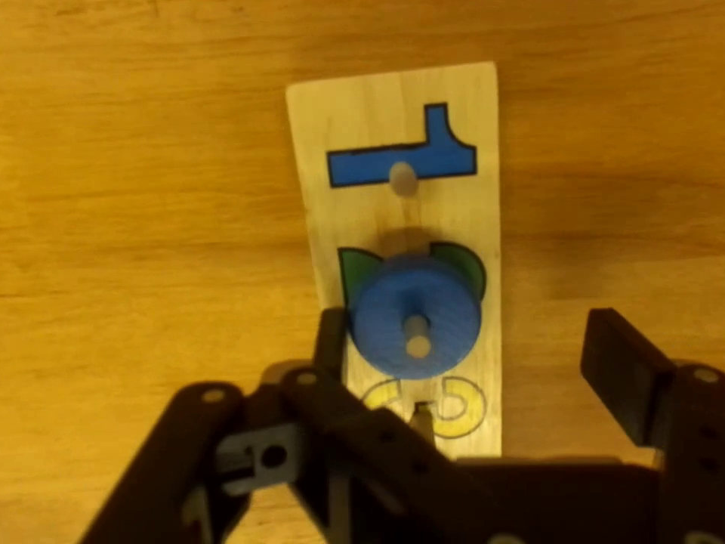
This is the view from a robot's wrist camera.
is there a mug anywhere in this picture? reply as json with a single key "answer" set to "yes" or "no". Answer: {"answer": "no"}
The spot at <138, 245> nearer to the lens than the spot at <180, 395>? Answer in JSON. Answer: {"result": false}
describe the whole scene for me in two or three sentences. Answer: a pale wooden board with painted numbers and pegs sits on a wood-grain surface. a round blue piece with a hole is on the middle peg, covering much of the green number there. dark gripper fingers reach in from the bottom of the view.
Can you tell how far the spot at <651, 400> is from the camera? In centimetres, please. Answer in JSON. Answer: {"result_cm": 12.8}
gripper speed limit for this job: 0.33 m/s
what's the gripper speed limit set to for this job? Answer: the gripper speed limit is set to 0.33 m/s.
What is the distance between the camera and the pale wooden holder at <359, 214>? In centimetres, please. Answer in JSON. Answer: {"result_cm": 15.5}
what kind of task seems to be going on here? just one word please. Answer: stacking
